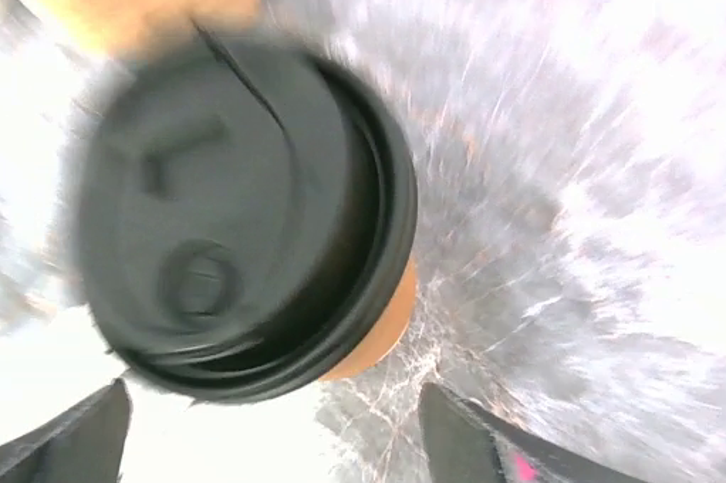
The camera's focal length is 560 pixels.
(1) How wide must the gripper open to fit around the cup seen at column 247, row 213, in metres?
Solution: That'd be about 0.078 m.
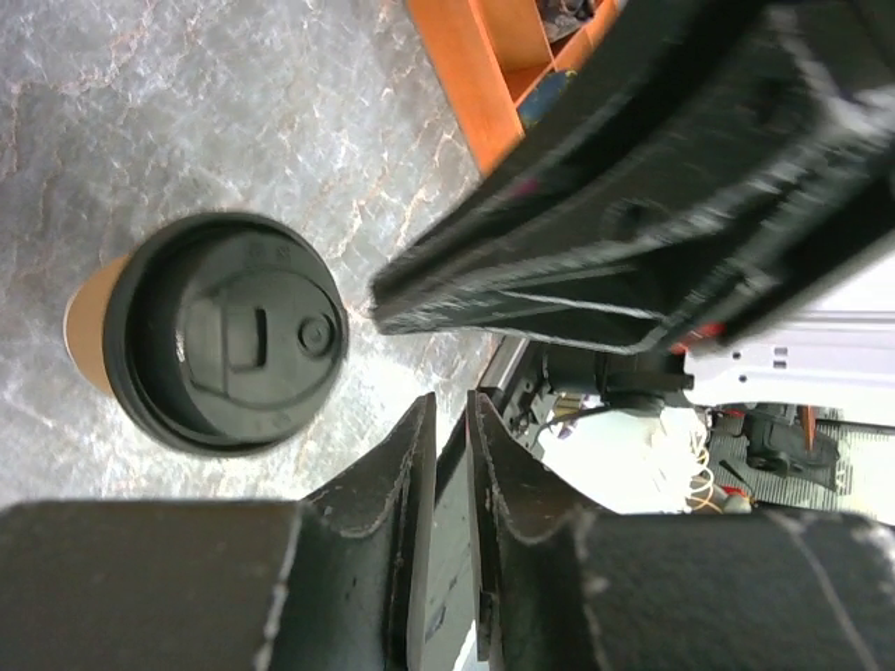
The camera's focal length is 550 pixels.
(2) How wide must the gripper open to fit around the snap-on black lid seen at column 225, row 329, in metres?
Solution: That'd be about 0.080 m.
